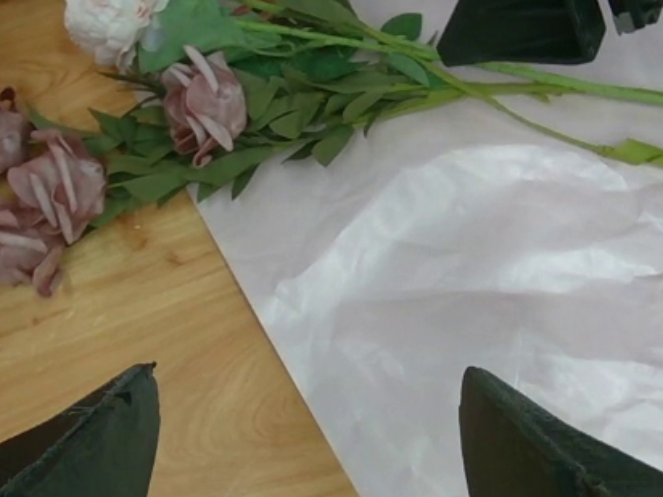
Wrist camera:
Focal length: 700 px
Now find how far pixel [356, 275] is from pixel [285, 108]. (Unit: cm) Around 8.9 centimetres.
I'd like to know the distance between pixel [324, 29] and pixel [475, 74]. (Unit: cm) Roughly 8.4 centimetres in a straight line.
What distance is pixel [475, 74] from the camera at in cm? 37.8 centimetres or so.
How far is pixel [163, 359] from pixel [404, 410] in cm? ~12.2 centimetres
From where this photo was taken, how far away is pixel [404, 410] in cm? 33.6 centimetres, roughly.
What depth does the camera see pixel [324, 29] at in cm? Approximately 36.4 centimetres.
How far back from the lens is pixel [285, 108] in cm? Maybe 33.6 centimetres.
